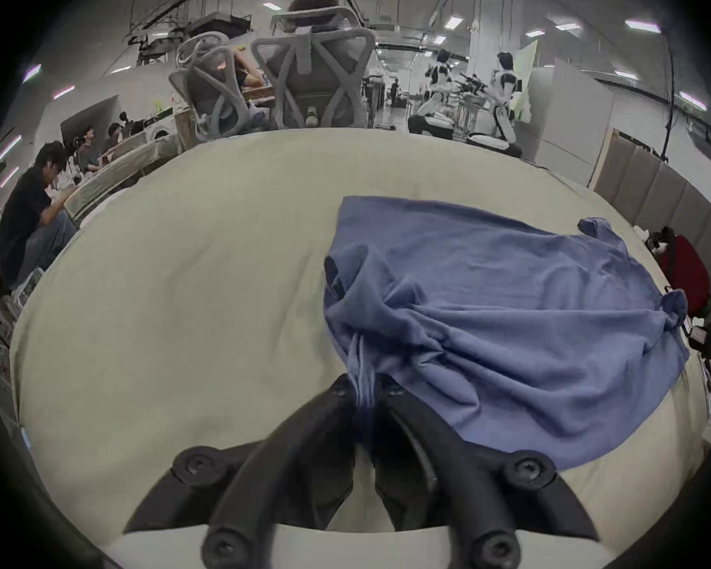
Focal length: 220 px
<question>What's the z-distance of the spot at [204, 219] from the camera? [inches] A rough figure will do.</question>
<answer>10 in</answer>
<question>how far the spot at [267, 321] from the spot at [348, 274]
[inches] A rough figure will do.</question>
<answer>3 in</answer>
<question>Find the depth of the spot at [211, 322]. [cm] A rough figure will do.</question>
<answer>15 cm</answer>
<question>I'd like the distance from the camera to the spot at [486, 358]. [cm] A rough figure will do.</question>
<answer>12 cm</answer>
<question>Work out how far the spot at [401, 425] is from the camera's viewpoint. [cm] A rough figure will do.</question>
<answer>7 cm</answer>
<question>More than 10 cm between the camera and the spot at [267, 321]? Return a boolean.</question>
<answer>True</answer>
